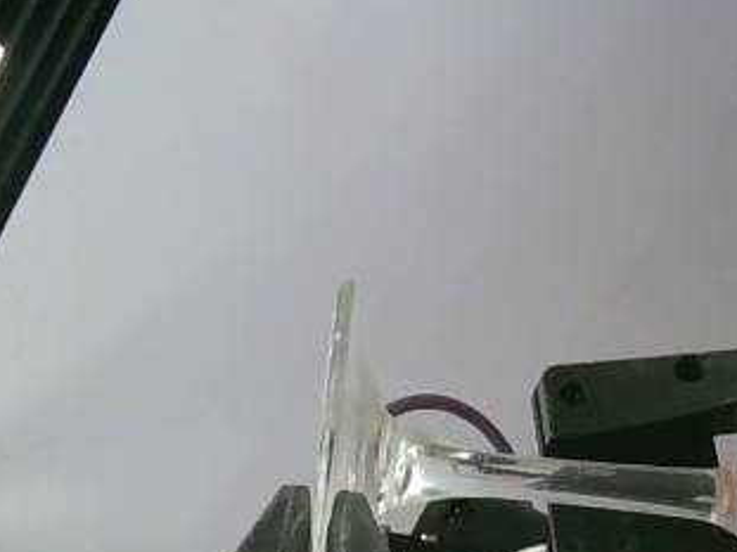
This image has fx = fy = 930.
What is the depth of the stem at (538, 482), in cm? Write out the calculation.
Physical span ≈ 6.1 cm
Opposite edges: (413, 470), (736, 501)
Span in the image = √((736 - 413)² + (501 - 470)²) = 324 px
Distance from the camera = focal length · physical span / span in the image = 930 · 6.1 / 324 = 17.5 cm
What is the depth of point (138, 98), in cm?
85.6
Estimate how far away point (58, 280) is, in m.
0.889
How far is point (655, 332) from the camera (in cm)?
81.6
